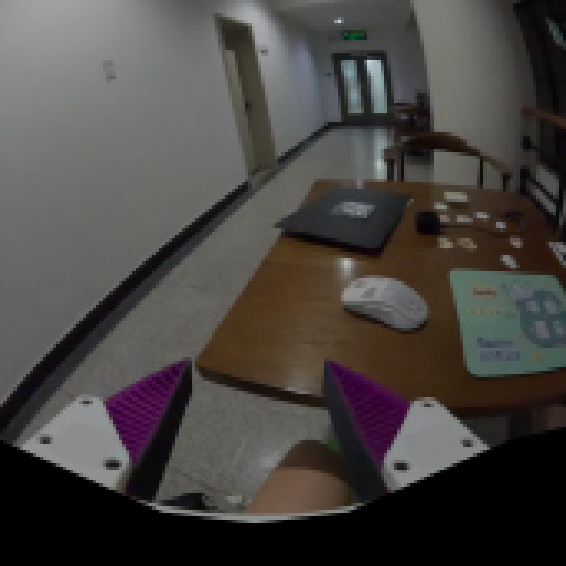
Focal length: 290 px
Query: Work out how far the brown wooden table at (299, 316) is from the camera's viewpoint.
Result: 0.403 m
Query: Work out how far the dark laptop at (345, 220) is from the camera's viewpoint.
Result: 0.598 m
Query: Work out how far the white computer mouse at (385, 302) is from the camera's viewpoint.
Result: 0.353 m
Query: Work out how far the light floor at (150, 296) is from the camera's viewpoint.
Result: 1.806 m
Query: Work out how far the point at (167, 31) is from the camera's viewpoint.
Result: 1.467 m
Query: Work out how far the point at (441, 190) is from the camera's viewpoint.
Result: 0.710 m
